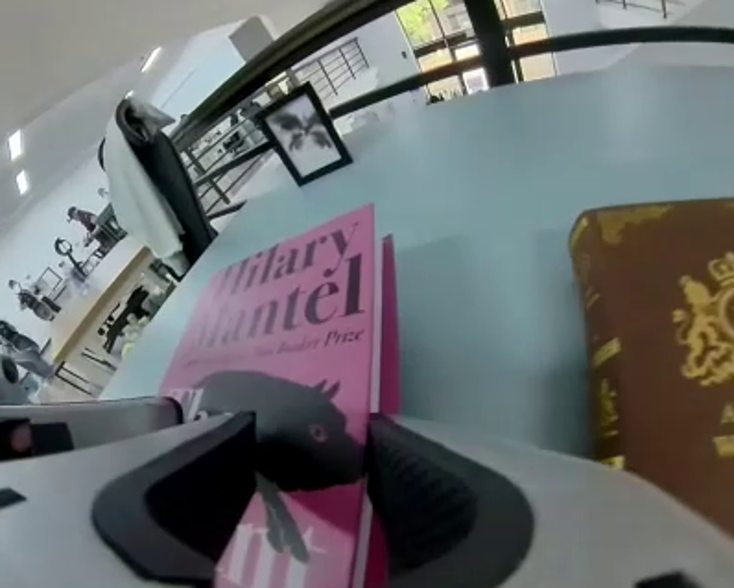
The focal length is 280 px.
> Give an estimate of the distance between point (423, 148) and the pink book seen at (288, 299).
about 34.8 cm
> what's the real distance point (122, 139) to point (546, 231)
about 94.4 cm
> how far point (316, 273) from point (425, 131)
about 39.5 cm
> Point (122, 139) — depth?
about 51.2 cm
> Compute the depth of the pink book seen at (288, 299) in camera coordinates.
about 14.5 cm
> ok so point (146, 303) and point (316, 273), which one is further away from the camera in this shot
point (146, 303)
